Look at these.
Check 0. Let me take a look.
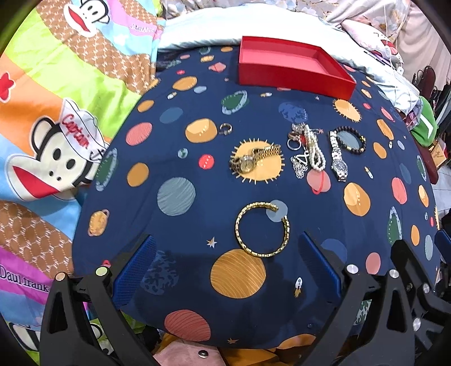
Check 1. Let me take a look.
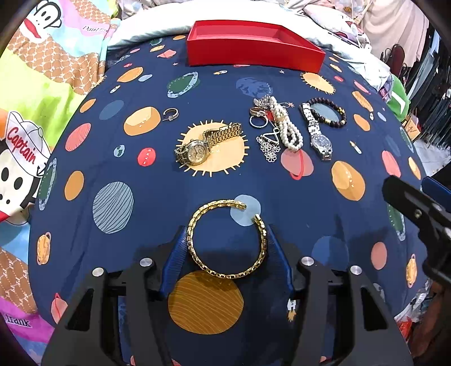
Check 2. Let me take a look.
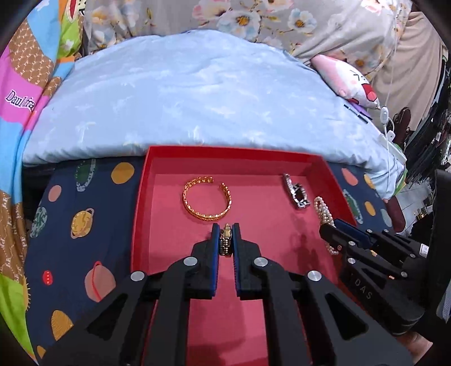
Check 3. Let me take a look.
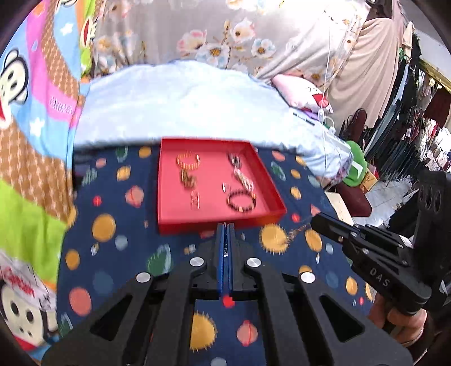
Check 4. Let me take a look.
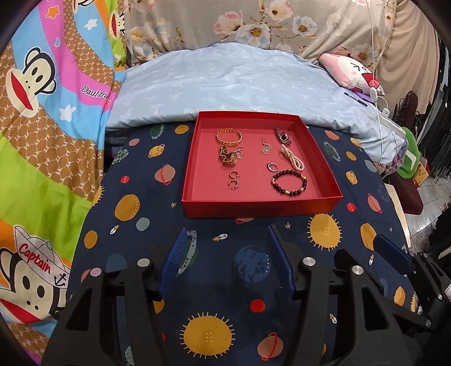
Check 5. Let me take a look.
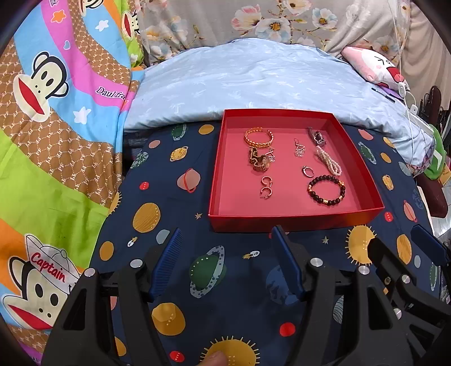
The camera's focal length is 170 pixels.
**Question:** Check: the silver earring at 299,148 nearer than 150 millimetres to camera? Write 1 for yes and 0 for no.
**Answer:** 0

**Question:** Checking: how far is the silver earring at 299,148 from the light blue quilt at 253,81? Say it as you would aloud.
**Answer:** Two hundred seventy-nine millimetres

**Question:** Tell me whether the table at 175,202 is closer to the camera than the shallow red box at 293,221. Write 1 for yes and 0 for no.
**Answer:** 0

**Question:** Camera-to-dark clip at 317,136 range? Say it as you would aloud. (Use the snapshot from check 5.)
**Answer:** Three hundred sixteen millimetres

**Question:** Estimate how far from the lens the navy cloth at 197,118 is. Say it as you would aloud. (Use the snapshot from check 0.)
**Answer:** Two hundred fifty-eight millimetres

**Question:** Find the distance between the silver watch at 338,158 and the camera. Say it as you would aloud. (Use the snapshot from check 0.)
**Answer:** Two hundred ten millimetres

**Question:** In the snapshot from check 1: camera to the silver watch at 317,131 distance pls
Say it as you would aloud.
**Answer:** One hundred seventy-six millimetres

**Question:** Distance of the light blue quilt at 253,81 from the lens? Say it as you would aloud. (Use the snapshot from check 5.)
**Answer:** Four hundred fifty-four millimetres

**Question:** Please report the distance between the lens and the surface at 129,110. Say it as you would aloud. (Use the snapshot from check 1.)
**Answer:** One hundred eighty-seven millimetres

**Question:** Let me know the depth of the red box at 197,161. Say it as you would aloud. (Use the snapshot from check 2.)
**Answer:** Two hundred seven millimetres

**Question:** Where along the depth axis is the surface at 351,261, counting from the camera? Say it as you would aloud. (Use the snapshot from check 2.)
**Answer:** Ninety-five millimetres

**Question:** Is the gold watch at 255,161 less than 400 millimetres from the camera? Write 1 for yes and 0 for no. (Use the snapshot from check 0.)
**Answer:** 1

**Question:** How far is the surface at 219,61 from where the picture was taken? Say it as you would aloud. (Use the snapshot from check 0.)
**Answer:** Three hundred sixty-seven millimetres

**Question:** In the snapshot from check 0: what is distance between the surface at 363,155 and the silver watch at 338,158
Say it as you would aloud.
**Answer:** Sixty-three millimetres

